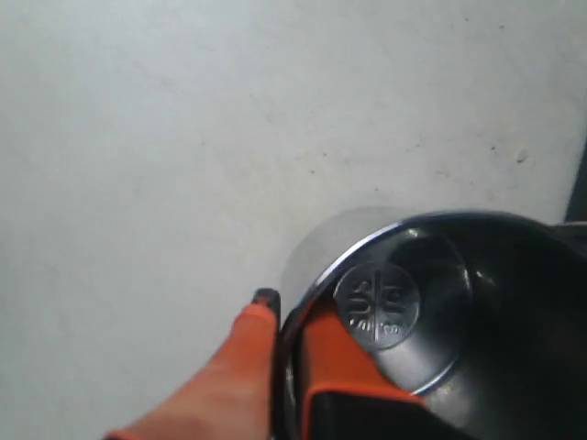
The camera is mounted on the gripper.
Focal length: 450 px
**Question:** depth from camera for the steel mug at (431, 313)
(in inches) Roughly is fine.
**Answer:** 6 inches

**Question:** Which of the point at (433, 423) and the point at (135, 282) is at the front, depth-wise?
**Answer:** the point at (433, 423)

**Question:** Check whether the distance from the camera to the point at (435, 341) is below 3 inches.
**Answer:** no

